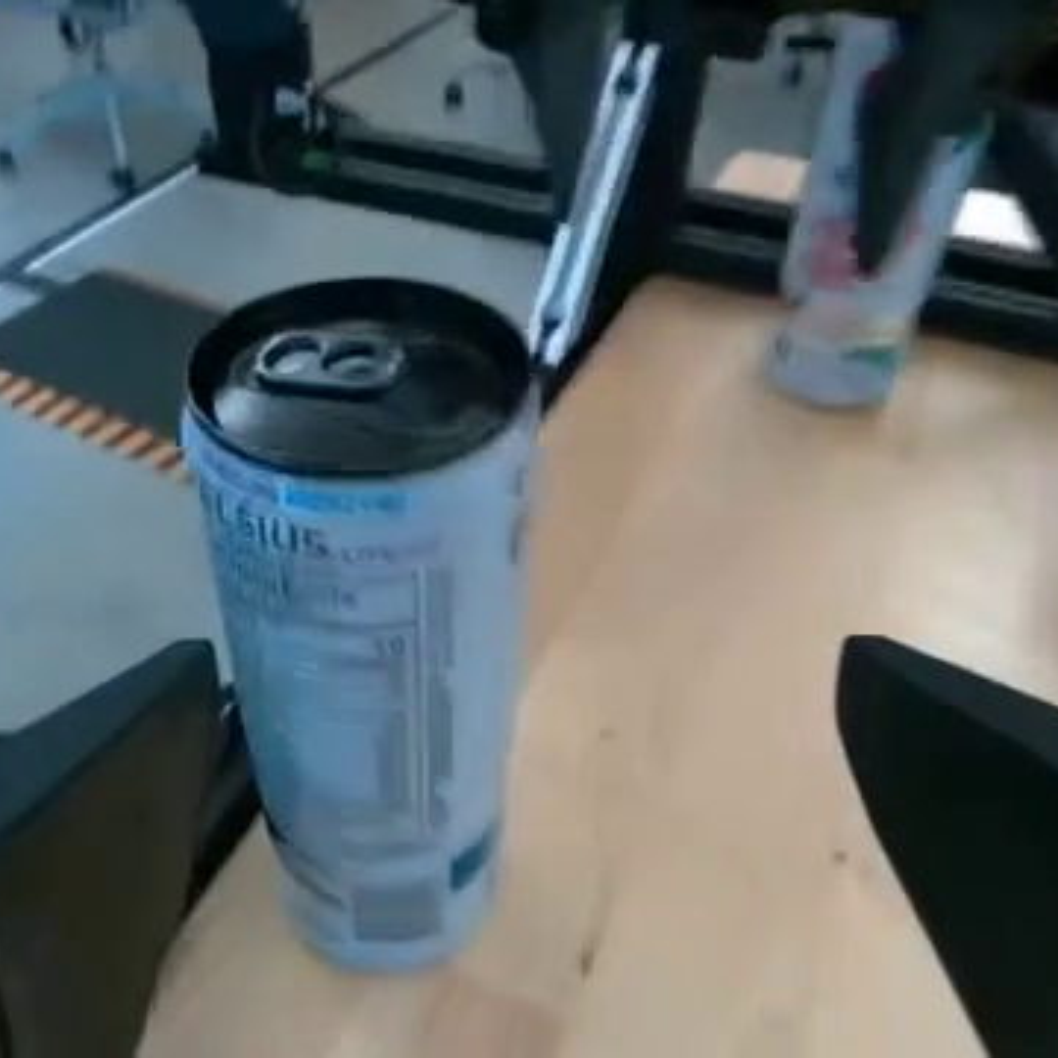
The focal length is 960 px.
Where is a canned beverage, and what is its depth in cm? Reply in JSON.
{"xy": [360, 424], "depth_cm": 14.4}
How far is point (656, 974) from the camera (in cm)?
22.8
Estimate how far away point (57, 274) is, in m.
2.212
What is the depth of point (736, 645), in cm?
30.6
